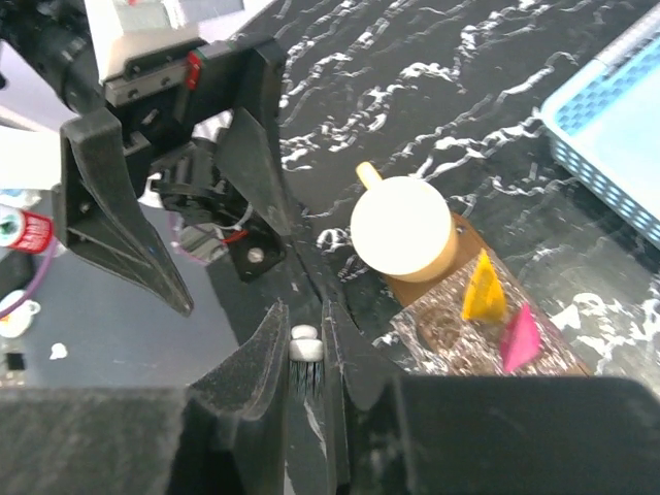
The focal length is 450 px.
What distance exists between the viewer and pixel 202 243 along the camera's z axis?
1.989 feet

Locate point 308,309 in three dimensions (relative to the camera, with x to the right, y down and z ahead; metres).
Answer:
(-0.025, 0.073, 0.526)

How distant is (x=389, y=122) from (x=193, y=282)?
0.328 metres

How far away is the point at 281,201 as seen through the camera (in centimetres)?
30.4

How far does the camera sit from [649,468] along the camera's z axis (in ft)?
0.102

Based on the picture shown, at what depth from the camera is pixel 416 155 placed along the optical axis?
20.20 inches

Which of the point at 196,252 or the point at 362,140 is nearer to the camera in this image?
the point at 362,140

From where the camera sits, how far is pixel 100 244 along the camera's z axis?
248mm

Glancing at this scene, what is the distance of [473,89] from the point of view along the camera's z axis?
504 mm

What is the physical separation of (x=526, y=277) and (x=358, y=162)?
0.229 metres

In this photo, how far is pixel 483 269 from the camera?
29.6 cm

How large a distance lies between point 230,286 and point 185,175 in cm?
16.9

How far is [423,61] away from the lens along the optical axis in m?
0.537

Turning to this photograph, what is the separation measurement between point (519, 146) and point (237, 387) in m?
0.463

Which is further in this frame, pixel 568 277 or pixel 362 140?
pixel 362 140

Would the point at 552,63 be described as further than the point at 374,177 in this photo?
Yes

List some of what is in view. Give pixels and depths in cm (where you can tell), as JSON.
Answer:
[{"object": "toothbrush", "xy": [304, 348]}, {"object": "bottle", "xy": [5, 221], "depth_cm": 65.1}]

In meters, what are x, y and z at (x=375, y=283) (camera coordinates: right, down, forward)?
(0.050, 0.039, 0.498)
